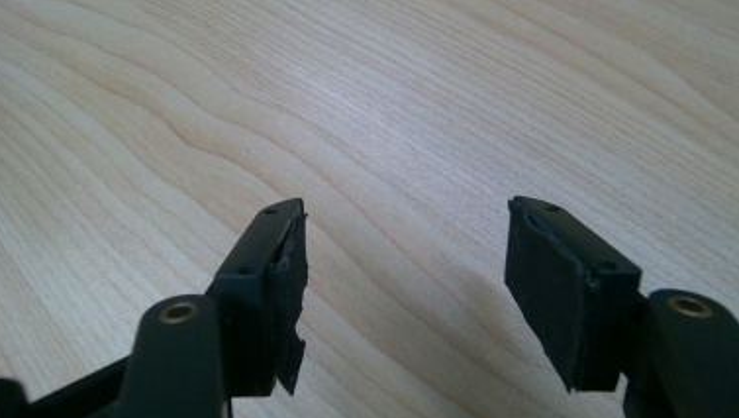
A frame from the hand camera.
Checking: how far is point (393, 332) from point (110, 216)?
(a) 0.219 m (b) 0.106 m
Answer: (b)
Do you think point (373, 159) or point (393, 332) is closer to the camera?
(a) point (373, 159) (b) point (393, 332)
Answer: (b)
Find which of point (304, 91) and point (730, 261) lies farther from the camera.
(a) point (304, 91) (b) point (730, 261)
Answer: (a)
